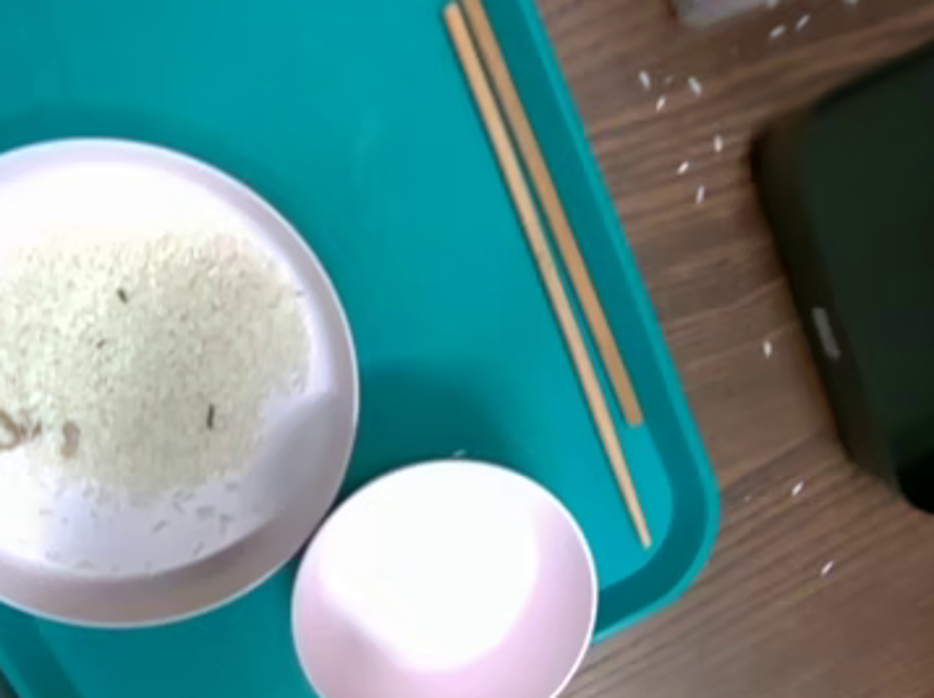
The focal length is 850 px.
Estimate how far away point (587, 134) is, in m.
0.348
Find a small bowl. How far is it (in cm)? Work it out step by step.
Position in the image: (443, 602)
Edges: (294, 603), (597, 603)
Span in the image = 597 - 294 = 303 px
Physical span ≈ 11.8 cm
Distance from the camera = focal length · physical span / span in the image = 850 · 11.8 / 303 = 33.1 cm
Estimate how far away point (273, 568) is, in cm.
34.3
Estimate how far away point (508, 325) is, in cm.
35.7
